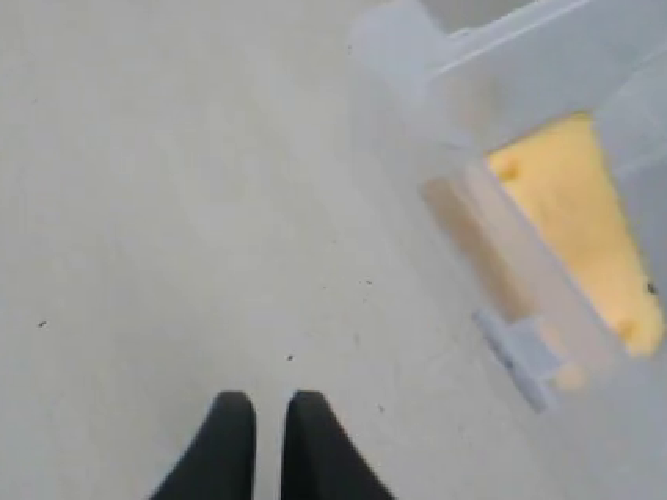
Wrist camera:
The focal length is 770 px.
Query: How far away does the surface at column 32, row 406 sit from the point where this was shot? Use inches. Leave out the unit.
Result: 11.1
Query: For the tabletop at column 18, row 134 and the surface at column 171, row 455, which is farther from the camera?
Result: tabletop at column 18, row 134
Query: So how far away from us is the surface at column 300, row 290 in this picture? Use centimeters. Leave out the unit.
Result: 33.2
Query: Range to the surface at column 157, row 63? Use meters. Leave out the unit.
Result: 0.376
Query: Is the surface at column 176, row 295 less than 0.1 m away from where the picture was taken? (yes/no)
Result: no
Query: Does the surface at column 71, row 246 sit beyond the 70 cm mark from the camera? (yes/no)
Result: no
